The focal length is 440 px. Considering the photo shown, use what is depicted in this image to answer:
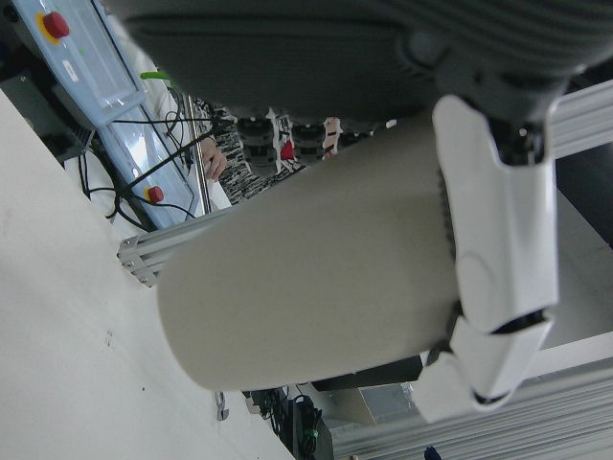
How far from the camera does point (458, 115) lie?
0.077m

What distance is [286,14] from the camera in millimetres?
72

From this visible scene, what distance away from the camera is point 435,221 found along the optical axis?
10.4cm

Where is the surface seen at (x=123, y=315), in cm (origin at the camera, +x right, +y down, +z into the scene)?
(-22.2, 10.5, 53.1)

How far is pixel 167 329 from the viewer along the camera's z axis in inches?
5.27

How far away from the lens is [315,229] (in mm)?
113

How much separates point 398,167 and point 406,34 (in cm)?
3.8

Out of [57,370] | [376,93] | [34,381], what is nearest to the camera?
[376,93]

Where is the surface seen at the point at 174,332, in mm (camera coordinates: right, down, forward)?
(-40, 31, 133)

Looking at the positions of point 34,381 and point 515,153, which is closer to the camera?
point 515,153

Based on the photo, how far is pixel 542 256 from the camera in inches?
3.09

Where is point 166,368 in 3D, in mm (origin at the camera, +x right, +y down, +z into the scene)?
(-189, 186, 588)

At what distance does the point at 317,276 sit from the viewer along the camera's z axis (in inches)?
4.41

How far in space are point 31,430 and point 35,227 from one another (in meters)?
0.186

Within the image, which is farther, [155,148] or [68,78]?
[155,148]

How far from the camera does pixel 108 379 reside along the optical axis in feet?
1.547

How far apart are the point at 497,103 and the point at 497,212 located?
0.018 metres

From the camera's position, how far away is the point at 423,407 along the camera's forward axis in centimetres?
11.6

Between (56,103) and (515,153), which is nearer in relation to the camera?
(515,153)

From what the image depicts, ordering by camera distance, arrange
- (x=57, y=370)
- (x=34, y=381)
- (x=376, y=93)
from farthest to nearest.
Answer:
(x=57, y=370), (x=34, y=381), (x=376, y=93)

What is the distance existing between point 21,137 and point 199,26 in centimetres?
47.2

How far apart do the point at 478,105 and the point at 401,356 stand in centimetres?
6.7

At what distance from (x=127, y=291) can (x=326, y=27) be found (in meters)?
0.543
